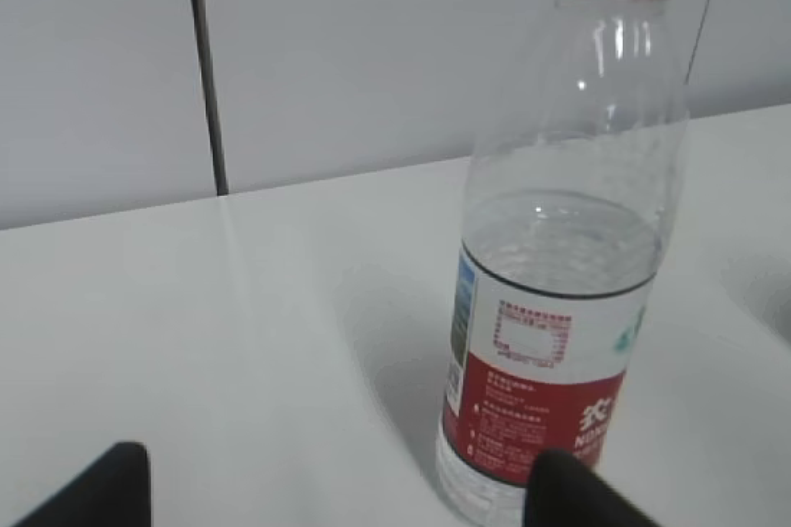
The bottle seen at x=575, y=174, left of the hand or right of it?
right
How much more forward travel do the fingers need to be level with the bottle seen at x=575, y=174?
0.095 metres
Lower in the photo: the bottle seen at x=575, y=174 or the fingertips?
the fingertips
